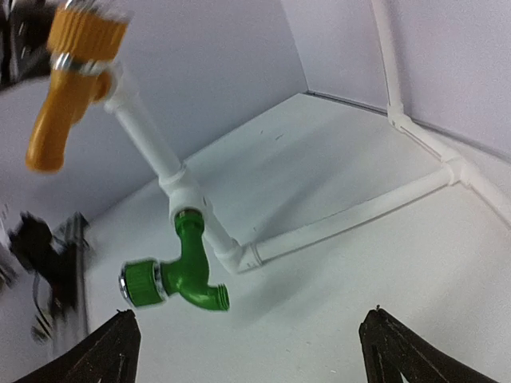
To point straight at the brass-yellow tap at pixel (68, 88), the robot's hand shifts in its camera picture up.
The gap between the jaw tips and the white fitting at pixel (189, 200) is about nineteen centimetres.
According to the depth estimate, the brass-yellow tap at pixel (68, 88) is eleven centimetres from the camera.
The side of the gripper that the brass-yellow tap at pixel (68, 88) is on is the left.
